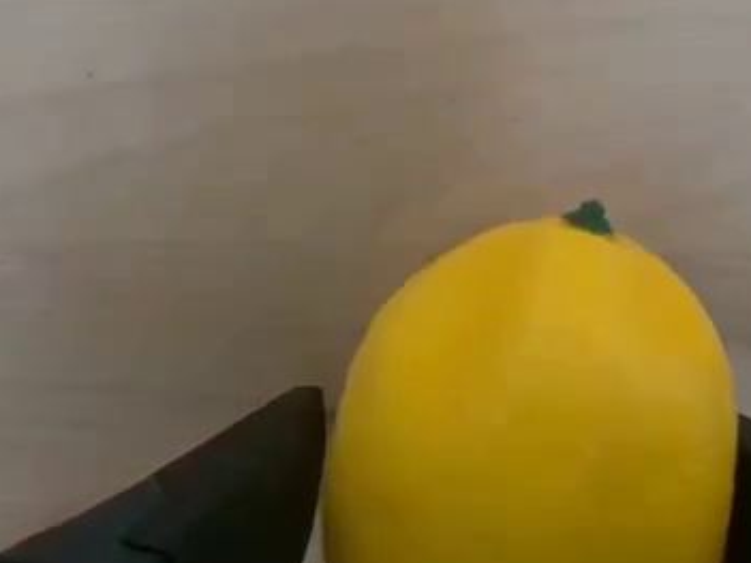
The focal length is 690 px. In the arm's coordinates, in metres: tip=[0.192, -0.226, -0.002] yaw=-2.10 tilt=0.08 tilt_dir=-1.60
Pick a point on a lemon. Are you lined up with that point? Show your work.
Lemon: pixel (529, 444)
Where the gripper would land: (508, 418)
Error right in the picture: about -0.002 m
Error up in the picture: about 0.012 m (as if seen from straight overhead; perspective puts the point's pixel below the landing spot)
Picture right, in the arm's axes = (cos(yaw), sin(yaw)) = (cos(-2.10), sin(-2.10)) = (-0.505, -0.863)
Picture up, in the arm's axes = (-sin(yaw), cos(yaw)) = (0.863, -0.505)
Move = error right * picture right + error up * picture up = -0.002 * (-0.505, -0.863) + 0.012 * (0.863, -0.505) = (0.011, -0.004) m
Target = tip + move = (0.192, -0.226) + (0.011, -0.004) = (0.203, -0.230) m
Distance to move = sqrt(0.011^2 + (-0.004)^2) = 0.012 m
Lined up (within 0.02 m)? 0.012 < 0.02, so yes
